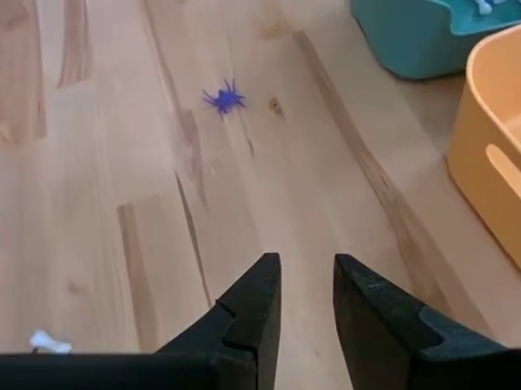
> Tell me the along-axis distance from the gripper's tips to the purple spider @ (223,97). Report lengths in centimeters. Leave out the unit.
21.1
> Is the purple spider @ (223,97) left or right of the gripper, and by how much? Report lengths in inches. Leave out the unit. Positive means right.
-2.1
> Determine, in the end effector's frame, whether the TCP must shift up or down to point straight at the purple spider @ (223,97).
up
